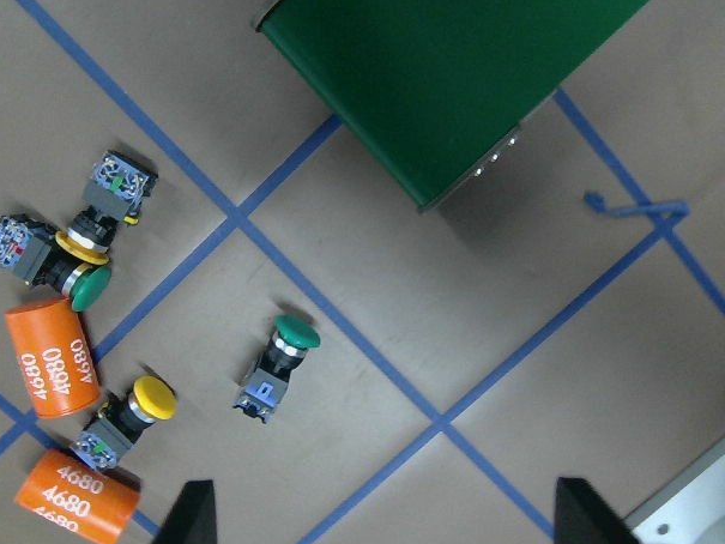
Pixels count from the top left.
how far do the fingers have to go forward to get to the green-capped button located at column 297, row 332
I need it in centimeters. Answer: About 24.5 cm.
For alignment with the orange cylinder located at column 44, row 327, how should the TCP move across and up or down in its own frame, in centimeters? Answer: Left by 22.2 cm / up by 0.5 cm.
What's the lateral misalignment of the green-capped button located at column 297, row 332 relative to the jaws, in centimeters? Answer: Left by 4.7 cm.
Is the yellow-capped button located at column 153, row 396 at a distance of less than 40 cm from the tips of the gripper fingers? Answer: Yes.
